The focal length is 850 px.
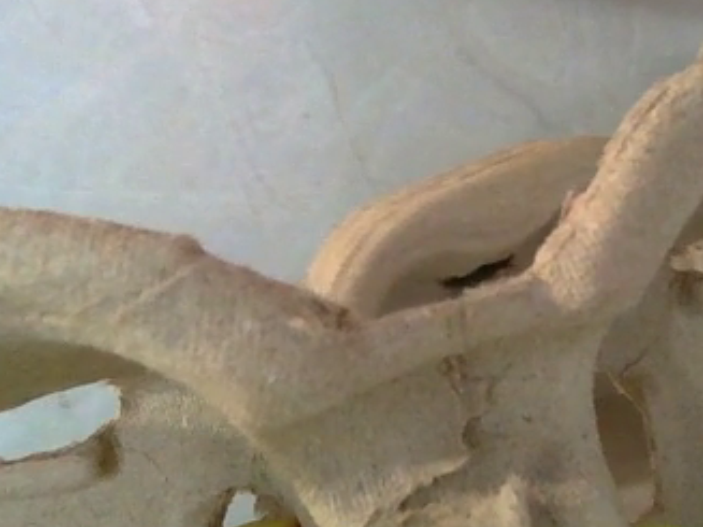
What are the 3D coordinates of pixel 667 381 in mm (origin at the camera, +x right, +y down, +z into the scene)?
(40, 15, 105)

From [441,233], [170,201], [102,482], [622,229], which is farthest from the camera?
[170,201]

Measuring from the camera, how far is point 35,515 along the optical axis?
99mm

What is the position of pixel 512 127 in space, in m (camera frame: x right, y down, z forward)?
(0.054, -0.045, 0.277)

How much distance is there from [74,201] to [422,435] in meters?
0.211

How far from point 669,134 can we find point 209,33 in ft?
0.699

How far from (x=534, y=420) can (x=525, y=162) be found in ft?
0.447

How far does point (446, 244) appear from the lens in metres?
0.194

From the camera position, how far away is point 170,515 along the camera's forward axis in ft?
0.323

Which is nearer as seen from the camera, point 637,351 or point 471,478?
point 471,478

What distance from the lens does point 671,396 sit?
0.105 m

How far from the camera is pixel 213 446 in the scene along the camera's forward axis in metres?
0.098

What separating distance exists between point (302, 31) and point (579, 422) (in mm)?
214

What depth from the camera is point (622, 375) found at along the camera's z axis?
0.100 meters

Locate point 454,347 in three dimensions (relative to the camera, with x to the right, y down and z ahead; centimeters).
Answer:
(0.8, 0.7, 6.7)

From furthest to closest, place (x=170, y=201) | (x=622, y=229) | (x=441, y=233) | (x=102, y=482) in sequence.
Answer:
1. (x=170, y=201)
2. (x=441, y=233)
3. (x=102, y=482)
4. (x=622, y=229)

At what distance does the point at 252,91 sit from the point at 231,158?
2.1 centimetres

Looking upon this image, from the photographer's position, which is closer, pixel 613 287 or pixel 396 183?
pixel 613 287

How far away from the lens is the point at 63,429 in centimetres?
26.4

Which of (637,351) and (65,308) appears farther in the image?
(637,351)

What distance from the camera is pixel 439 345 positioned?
67mm

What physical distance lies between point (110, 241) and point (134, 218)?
0.200m

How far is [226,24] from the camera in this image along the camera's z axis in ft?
0.852
